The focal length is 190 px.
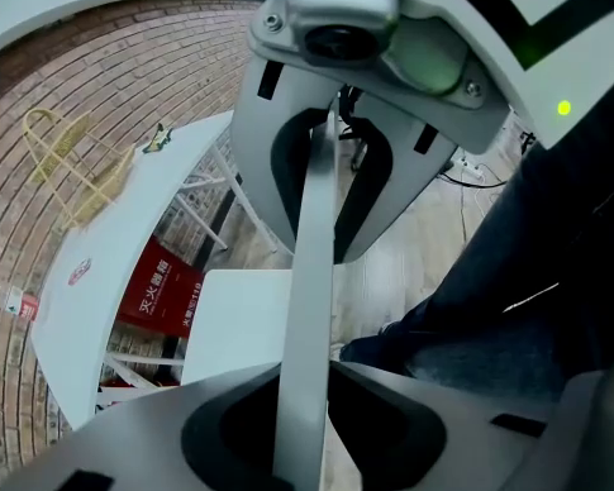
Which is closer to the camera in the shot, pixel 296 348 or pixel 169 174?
pixel 296 348

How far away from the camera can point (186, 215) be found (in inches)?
39.32

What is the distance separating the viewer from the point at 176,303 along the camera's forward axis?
704 millimetres

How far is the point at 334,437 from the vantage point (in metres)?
0.549

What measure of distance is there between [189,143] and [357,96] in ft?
1.637

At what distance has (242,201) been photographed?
0.762 m

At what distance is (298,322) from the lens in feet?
0.247

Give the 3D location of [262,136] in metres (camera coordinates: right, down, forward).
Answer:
(-0.020, -0.050, 0.082)

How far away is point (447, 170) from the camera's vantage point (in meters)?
1.232

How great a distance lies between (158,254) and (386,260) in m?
1.021

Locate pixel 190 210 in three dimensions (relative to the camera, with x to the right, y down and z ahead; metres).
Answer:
(-0.571, -0.182, 0.865)

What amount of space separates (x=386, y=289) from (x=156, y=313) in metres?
1.001

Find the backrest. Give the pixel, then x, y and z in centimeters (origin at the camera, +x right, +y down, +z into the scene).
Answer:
[309, 309], at (0.1, 2.7, 7.8)

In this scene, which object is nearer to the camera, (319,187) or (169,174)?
(319,187)

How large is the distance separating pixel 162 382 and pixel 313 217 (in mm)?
1115

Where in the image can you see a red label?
(29,306)

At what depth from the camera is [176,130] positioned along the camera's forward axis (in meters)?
0.505

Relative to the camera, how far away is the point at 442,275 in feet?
2.728

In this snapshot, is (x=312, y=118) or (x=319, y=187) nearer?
(x=312, y=118)
